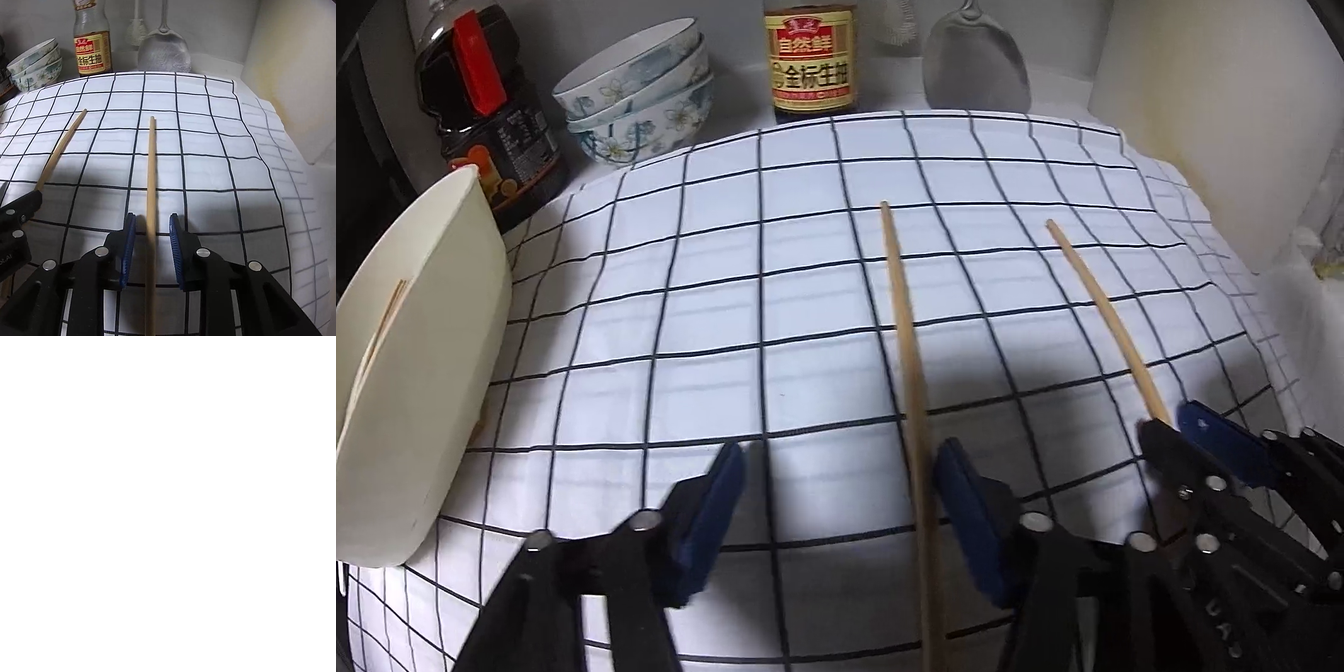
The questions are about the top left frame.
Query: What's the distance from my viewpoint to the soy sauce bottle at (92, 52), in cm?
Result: 22.2 cm
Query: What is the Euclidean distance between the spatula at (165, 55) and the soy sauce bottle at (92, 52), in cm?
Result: 12.2 cm
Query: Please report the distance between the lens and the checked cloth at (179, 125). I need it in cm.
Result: 19.9 cm
